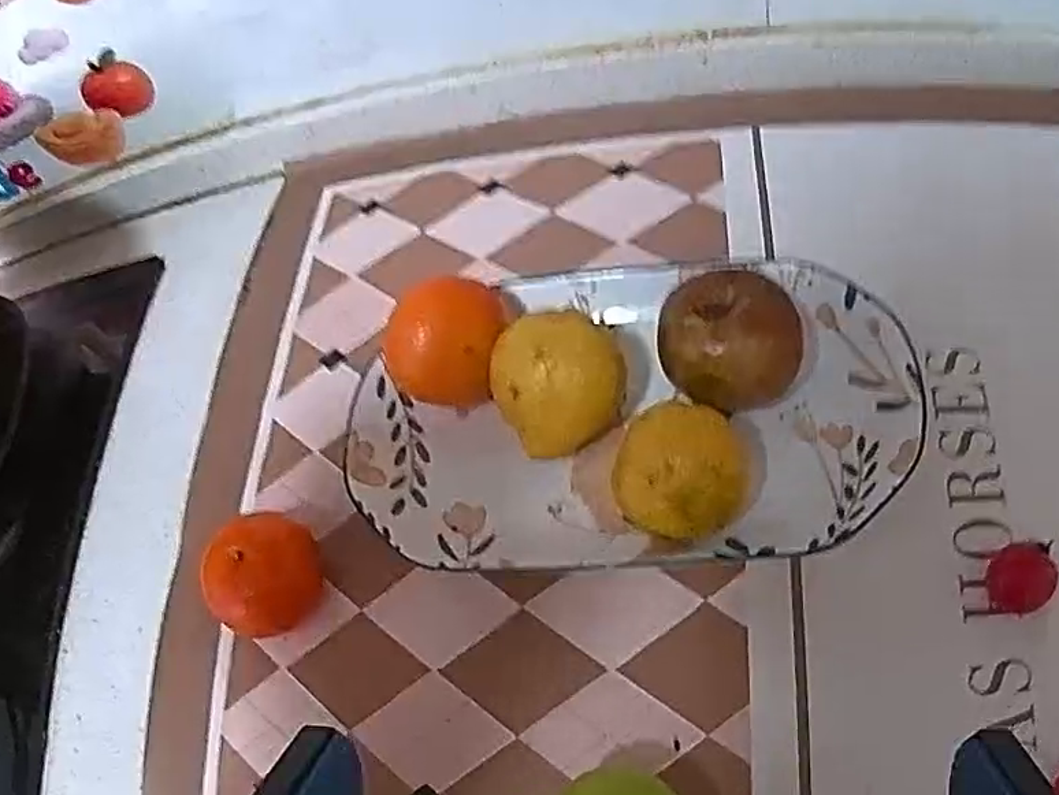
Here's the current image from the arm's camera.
The brown apple @ 729,330 has a depth from the camera of fourteen inches.
The lemon @ 556,367 is approximately two inches in width.
The lemon @ 556,367 has a depth from the camera of fourteen inches.
